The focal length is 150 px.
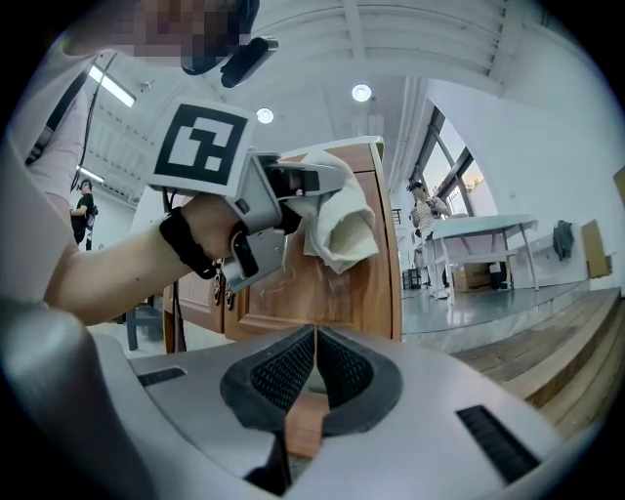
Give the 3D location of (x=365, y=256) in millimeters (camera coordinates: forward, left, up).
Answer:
(169, -59, -7)

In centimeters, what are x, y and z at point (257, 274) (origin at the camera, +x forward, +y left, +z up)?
(14.5, 6.1, -2.5)

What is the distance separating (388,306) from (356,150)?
26.8 centimetres

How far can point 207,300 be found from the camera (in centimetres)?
28.0

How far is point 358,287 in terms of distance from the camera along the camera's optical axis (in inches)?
7.72

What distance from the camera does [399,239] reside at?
7228 mm

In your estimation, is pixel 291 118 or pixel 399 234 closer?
pixel 291 118

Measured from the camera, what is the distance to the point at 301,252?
234 mm

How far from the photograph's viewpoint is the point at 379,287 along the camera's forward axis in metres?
0.19

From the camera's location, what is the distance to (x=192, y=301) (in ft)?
0.98

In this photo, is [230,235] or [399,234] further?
[399,234]

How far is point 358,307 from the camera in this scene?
0.628 ft

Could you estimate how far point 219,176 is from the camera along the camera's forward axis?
90mm

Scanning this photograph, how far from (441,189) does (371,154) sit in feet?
16.65

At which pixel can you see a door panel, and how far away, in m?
[376,288], 0.188 m

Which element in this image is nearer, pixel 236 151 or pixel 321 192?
pixel 236 151

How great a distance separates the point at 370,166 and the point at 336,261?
7.05 inches

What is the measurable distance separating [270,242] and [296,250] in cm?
9.3

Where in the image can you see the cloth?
(345, 226)
